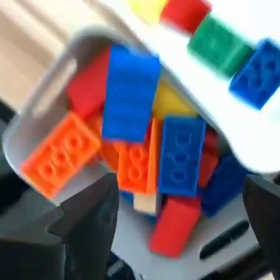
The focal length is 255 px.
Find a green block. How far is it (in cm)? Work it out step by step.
Position in the image: (218, 42)
Edges: (196, 30), (242, 64)
Size in the image = sqrt((242 - 196)^2 + (64 - 30)^2) = 57 px
True size: about 4.7 cm
Depth = focal length * true size / size in the image = 255 * 4.7 / 57 = 21.0 cm
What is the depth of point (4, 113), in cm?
28.5
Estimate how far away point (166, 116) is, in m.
0.205
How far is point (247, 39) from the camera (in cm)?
21.5
